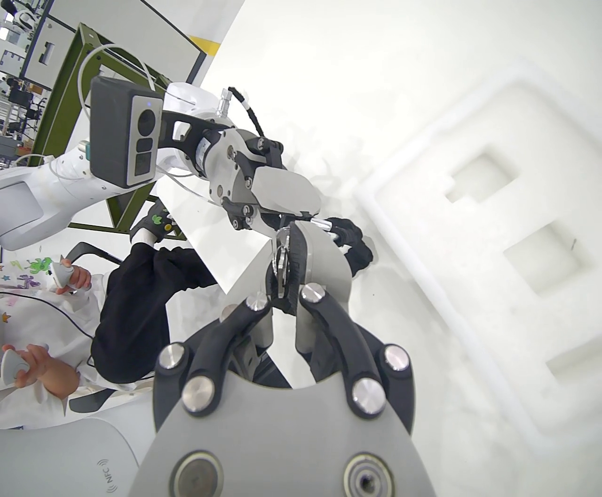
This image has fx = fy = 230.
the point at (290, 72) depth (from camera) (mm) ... 374
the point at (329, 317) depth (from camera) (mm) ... 76
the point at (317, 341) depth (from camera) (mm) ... 82
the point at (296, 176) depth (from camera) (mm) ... 189
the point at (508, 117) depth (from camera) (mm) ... 194
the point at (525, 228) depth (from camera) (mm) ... 187
